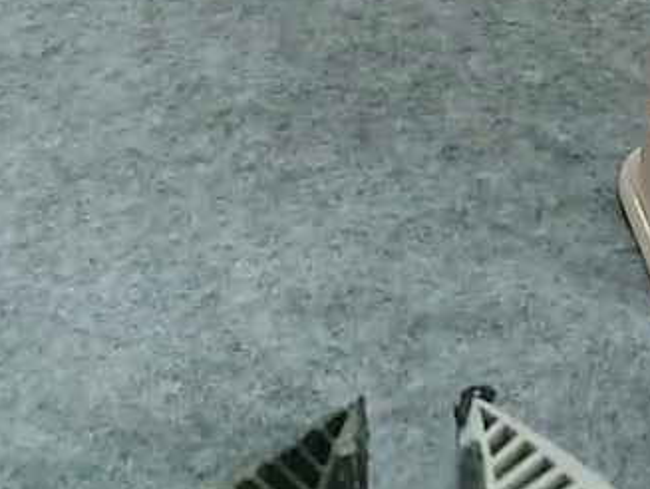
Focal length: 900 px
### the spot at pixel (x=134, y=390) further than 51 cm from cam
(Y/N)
N

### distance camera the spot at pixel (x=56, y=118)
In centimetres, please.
27.8 cm

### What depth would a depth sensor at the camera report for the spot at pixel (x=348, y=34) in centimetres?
28.8 cm

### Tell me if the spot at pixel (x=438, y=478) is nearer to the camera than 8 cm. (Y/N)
N

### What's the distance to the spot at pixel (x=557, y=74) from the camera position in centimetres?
26.3 cm

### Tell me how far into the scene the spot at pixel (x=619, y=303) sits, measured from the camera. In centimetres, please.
20.8 cm

